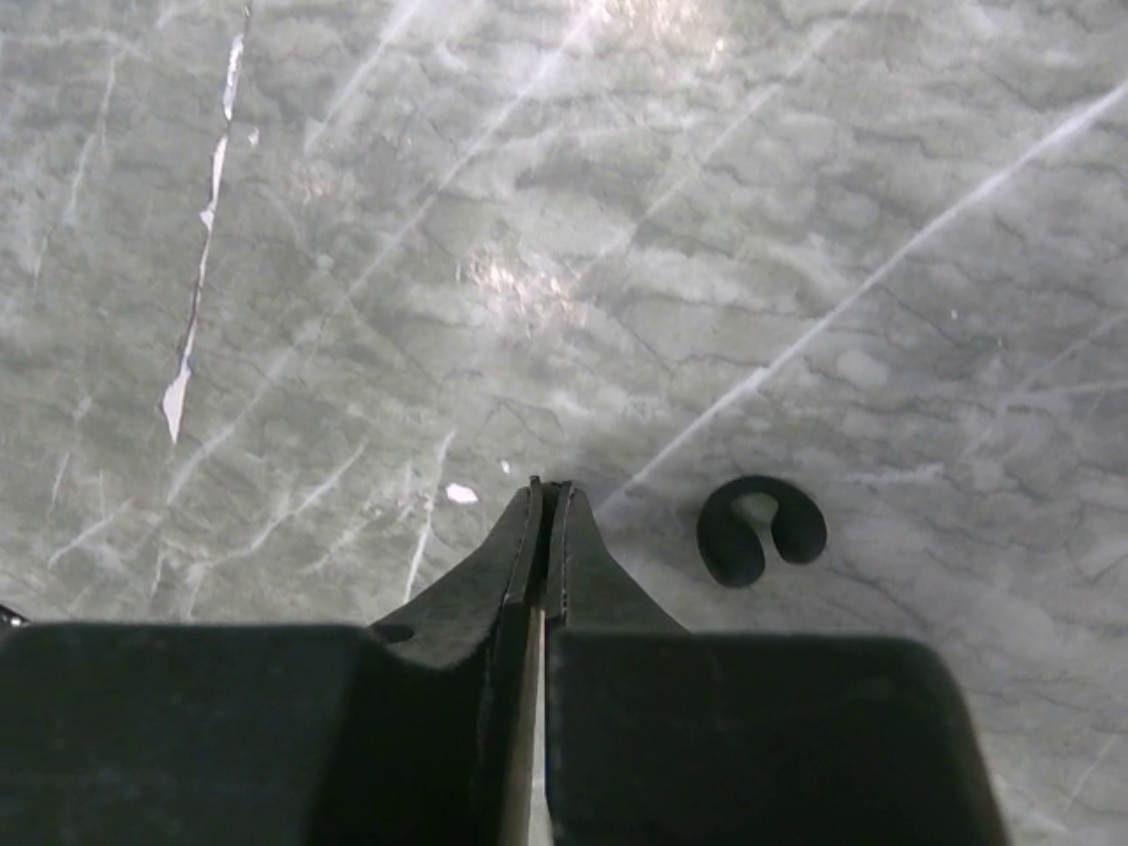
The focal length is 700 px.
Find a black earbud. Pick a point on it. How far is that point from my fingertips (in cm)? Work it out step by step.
Where the fingertips would meet: at (552, 505), depth ≈ 14.9 cm
Black earbud: at (730, 547), depth ≈ 14.9 cm
Forward = object depth − fingertip depth = 14.9 − 14.9 = 0.0 cm
Right of the fingertips ≈ 3.8 cm
Down from the fingertips ≈ 0.9 cm
Distance = √(forward² + right² + down²) = √(0.0² + 3.8² + 0.9²) = 3.9 cm
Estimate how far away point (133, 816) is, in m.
0.03
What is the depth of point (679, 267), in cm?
14.3
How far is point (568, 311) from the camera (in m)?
0.15
